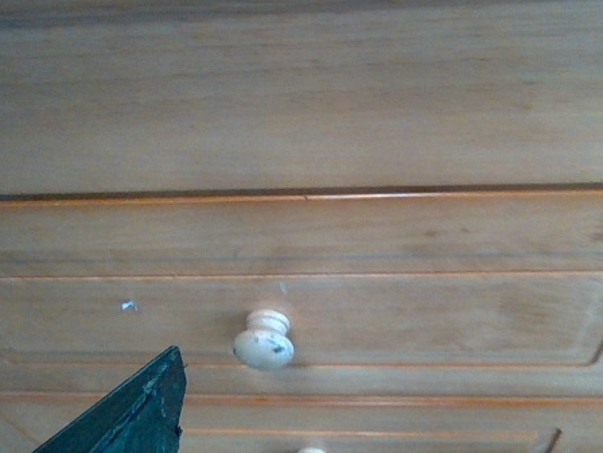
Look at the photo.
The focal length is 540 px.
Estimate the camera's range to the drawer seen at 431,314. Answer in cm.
21.4 cm.
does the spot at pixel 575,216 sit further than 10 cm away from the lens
Yes.
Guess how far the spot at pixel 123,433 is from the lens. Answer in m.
0.078 m.
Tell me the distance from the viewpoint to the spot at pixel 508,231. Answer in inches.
6.9 in.
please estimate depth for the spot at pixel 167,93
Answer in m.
0.149 m.
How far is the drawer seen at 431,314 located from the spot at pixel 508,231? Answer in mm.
55 mm.
